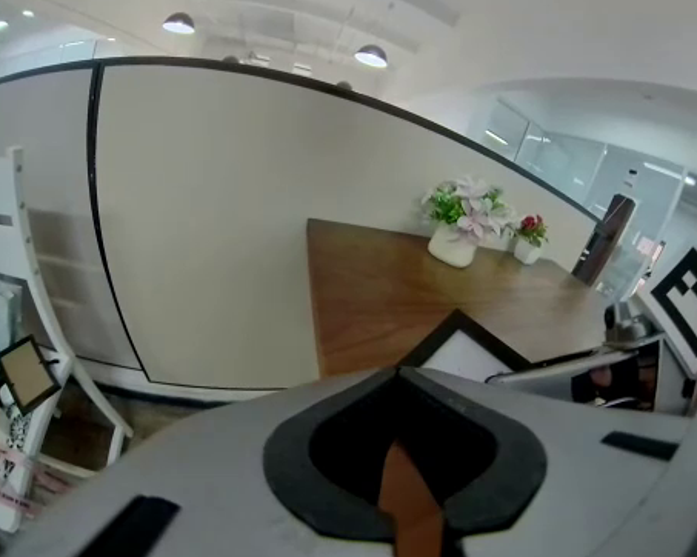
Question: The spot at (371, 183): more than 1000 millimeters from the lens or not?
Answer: No.

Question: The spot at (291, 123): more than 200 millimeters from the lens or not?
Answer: Yes.

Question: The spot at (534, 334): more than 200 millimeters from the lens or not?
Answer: Yes.

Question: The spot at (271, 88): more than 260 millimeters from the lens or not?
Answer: Yes.

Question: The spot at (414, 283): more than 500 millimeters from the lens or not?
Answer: No.

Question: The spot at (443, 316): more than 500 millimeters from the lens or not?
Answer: No.

